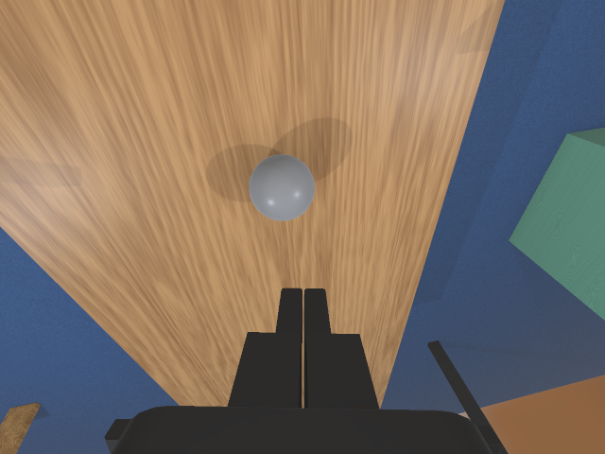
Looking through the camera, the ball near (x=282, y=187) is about 9.5 in away.
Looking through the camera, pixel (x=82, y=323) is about 51.5 in away.
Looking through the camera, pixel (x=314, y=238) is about 14.6 in away.
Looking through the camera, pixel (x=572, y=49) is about 37.2 in away.
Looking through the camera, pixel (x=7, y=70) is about 8.1 in away.
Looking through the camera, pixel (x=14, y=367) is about 55.6 in away.
